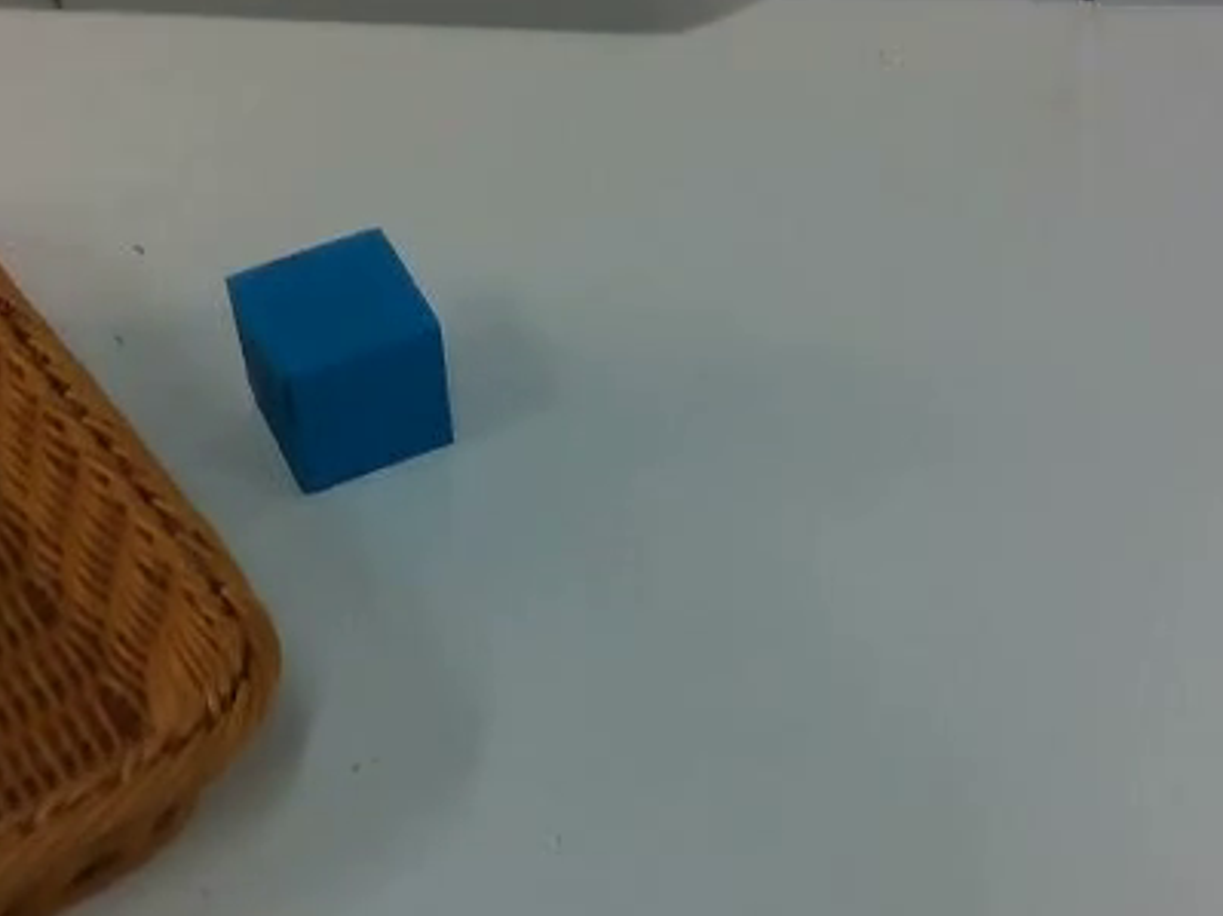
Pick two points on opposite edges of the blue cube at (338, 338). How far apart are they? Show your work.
True size ≈ 6.7 cm
Edges: (309, 249), (382, 467)
Size in the image = √((382 - 309)² + (467 - 249)²) = 230 px
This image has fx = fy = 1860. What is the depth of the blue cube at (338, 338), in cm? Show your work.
Depth = focal length · true size / size in the image = 1860 · 6.7 / 230 = 54.2 cm
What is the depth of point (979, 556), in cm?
53.8
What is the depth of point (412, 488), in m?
0.566
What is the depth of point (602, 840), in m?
0.488
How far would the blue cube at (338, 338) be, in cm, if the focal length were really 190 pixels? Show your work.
Depth = focal length · true size / size in the image = 190 · 6.7 / 230 = 5.5 cm
